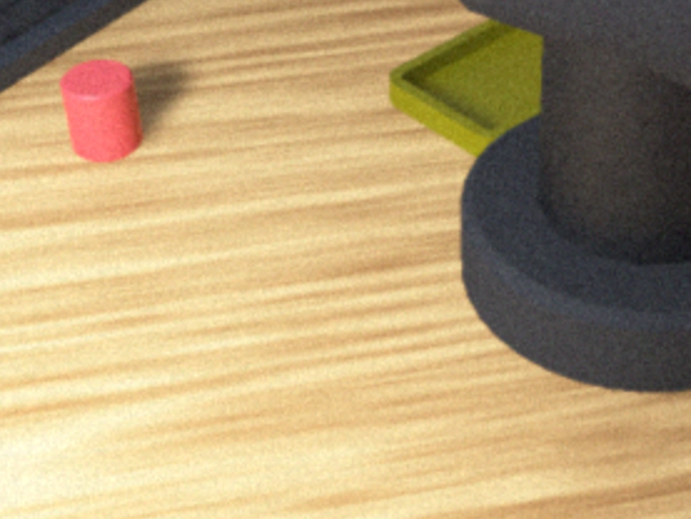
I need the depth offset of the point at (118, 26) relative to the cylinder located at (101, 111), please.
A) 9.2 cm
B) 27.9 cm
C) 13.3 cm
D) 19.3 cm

A

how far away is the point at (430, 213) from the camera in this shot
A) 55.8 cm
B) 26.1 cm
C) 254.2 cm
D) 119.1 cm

A

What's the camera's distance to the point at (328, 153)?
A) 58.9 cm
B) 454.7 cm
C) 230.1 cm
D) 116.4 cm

A

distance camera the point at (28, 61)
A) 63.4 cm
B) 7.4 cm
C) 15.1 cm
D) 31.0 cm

A

